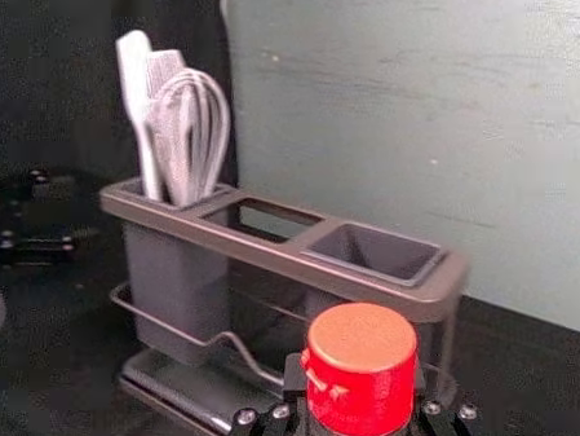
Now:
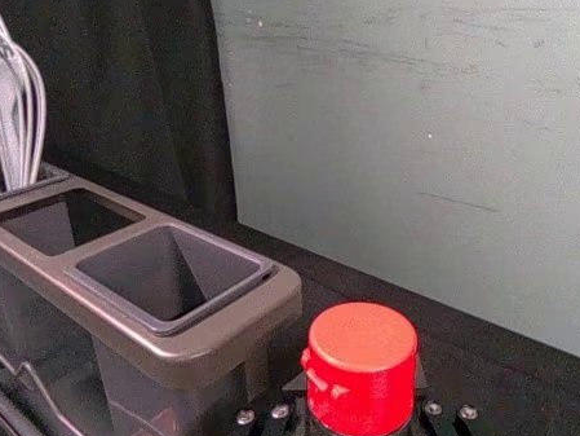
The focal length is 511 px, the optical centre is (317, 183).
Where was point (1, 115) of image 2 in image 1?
[180, 140]
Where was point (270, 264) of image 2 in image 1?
[445, 248]
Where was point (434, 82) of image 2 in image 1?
[440, 115]
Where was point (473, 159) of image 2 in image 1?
[473, 182]
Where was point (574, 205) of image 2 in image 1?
[561, 221]
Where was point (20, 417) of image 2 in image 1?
[171, 391]
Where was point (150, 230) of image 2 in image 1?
[339, 226]
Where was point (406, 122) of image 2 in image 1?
[413, 149]
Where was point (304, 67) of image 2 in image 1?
[317, 99]
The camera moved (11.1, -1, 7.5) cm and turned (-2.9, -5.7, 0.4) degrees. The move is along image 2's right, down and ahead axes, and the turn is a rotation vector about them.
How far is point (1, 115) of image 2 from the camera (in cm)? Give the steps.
Match in image 1: (180, 140)
Lens distortion: small
Without the rotation = (180, 140) rotated by (2.9, 5.7, -0.4) degrees = (232, 116)
Shift in x = 232 - 1 = 231 px
Pixels from centre = 232 - 317 = -85 px
Depth = (focal length · move right - pixels from centre · move ahead) / shift = (511 · 11.1 - (-85) · 7.5) / 231 = (5672.1 - (-637.5)) / 231 = 6309.6 / 231 = 27.3 cm
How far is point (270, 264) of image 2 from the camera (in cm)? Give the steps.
Match in image 1: (445, 248)
Lens distortion: small
Without the rotation = (445, 248) rotated by (2.9, 5.7, -0.4) degrees = (500, 222)
Shift in x = 500 - 270 = 230 px
Pixels from centre = 500 - 317 = 183 px
Depth = (focal length · move right - pixels from centre · move ahead) / shift = (511 · 11.1 - 183 · 7.5) / 230 = (5672.1 - 1372.5) / 230 = 4299.6 / 230 = 18.7 cm
